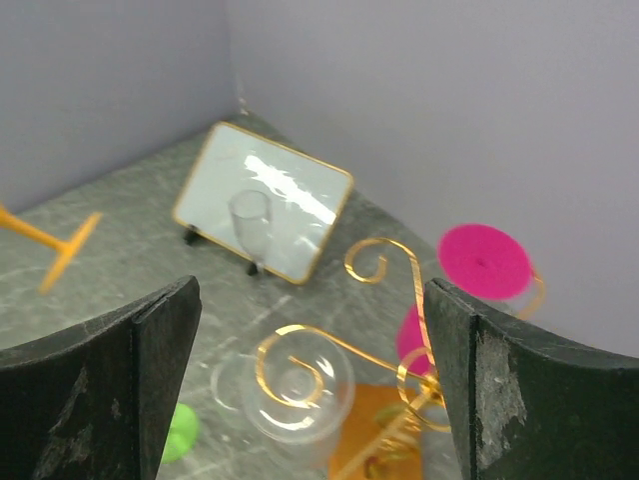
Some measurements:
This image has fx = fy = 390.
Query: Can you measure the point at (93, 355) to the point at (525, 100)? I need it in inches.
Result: 20.9 in
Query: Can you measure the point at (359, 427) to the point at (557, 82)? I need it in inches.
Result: 19.4 in
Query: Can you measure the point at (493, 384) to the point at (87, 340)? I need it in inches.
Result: 3.5 in
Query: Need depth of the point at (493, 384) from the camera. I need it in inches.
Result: 3.6 in
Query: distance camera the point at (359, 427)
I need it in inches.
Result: 20.8 in
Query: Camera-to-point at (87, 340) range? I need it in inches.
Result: 3.1 in
